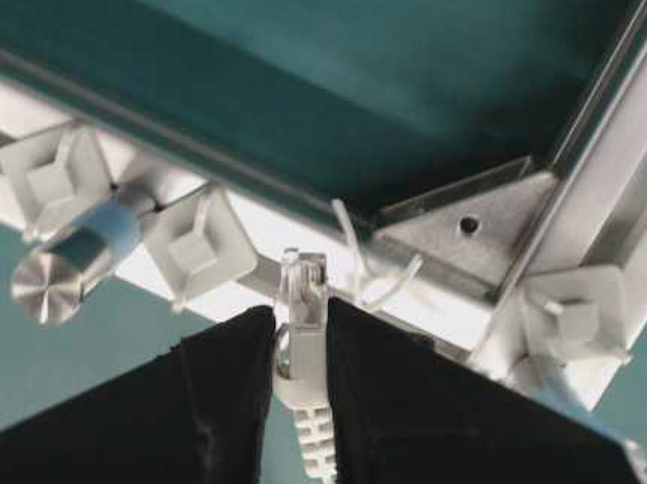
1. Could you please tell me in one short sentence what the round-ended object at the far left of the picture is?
It is a shiny metal cylinder with a light blue band around it.
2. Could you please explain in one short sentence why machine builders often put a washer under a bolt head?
A washer spreads the bolt's clamping force over a wider area and helps protect the surface.
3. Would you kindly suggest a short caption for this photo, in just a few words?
Gripper holding a cable plug near a metal frame
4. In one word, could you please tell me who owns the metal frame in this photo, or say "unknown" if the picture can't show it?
Unknown
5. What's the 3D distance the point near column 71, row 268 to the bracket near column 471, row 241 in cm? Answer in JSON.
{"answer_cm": 8.8}
